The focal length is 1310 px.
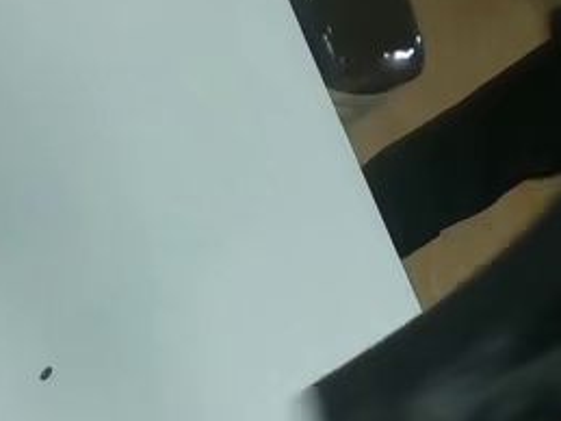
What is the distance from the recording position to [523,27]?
3.167 meters

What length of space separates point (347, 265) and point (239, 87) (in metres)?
0.082

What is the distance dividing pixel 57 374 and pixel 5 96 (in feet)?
0.289

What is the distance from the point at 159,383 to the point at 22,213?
0.069 meters

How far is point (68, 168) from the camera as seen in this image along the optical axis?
41.2cm

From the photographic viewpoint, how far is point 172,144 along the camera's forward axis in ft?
1.506

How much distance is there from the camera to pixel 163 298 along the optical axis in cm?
42.6

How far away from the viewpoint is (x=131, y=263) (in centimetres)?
41.9

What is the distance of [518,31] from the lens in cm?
313.8

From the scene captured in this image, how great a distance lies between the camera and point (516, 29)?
3.131 meters

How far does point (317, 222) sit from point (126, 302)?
0.123m

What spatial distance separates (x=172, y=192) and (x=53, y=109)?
5.5 cm

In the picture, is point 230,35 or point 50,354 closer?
point 50,354

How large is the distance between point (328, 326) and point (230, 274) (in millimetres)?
56

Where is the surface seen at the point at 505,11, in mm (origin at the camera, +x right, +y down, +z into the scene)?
(511, -450, 3118)

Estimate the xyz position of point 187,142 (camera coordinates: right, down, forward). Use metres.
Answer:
(-0.033, -0.024, 0.466)

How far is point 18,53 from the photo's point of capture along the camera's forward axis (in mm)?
413

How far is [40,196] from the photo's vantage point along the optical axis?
1.305 ft

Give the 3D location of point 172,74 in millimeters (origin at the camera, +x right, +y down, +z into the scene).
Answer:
(-39, -48, 473)
